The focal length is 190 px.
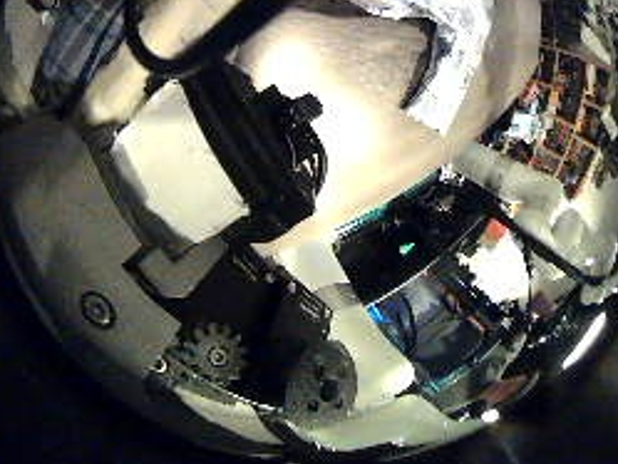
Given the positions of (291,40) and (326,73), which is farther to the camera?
(326,73)

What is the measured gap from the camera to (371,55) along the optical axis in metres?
0.095

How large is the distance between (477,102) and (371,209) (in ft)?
0.826

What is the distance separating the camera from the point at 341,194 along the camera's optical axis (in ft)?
0.689

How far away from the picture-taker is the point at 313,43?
8.0 cm

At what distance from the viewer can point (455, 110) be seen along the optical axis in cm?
17.5

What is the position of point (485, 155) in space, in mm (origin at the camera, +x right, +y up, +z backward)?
(414, 120, -312)

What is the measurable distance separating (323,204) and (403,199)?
323mm

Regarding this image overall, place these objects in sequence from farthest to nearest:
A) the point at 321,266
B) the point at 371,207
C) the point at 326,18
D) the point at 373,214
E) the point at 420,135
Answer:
the point at 373,214 > the point at 321,266 > the point at 371,207 > the point at 420,135 > the point at 326,18

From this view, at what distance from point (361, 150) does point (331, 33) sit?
0.114 m

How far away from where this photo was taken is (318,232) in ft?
0.823

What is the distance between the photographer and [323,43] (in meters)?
0.081

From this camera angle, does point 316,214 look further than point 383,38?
Yes

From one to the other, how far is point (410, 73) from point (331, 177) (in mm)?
134

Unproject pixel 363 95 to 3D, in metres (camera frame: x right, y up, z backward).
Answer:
(0.047, 0.108, -0.123)

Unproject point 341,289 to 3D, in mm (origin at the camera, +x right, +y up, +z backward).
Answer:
(47, -92, -314)

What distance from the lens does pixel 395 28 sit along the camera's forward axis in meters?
0.078

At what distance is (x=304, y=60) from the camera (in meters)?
0.089

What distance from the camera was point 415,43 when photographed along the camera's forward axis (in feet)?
0.301

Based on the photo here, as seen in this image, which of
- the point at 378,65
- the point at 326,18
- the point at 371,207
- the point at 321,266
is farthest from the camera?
the point at 321,266

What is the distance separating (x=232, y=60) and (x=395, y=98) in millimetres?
150

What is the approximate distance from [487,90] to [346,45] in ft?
1.000

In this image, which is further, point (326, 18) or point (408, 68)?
point (408, 68)
